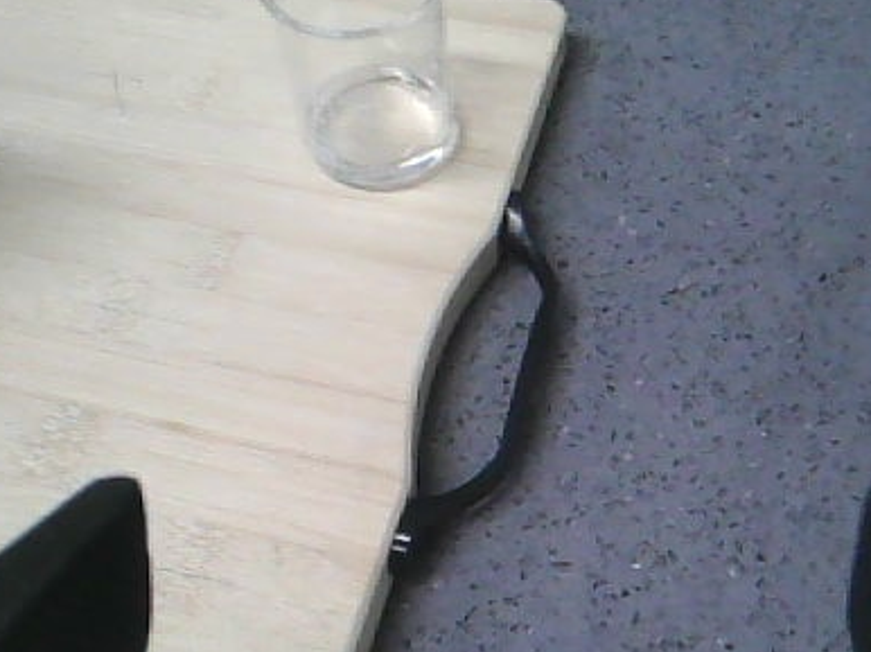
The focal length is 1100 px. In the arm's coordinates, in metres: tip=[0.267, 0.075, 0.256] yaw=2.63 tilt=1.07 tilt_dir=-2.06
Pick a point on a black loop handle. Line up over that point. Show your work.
Black loop handle: at (427, 515)
Where the gripper would land: below the picture
Gap right in the picture ≈ -0.027 m
Gap up in the picture ≈ 0.068 m
Picture right, in the arm's axes = (cos(yaw), sin(yaw)) = (cos(2.63), sin(2.63)) = (-0.872, 0.490)
Picture up, in the arm's axes = (-sin(yaw), cos(yaw)) = (-0.490, -0.872)
Move = gap right * picture right + gap up * picture up = -0.027 * (-0.872, 0.490) + 0.068 * (-0.490, -0.872) = (-0.010, -0.073) m
Goal = tip + move = (0.267, 0.075) + (-0.010, -0.073) = (0.257, 0.002) m
Length of the move = sqrt((-0.010)^2 + (-0.073)^2) = 0.074 m
Lined up already (within 0.02 m)? 0.074 >= 0.02, so no
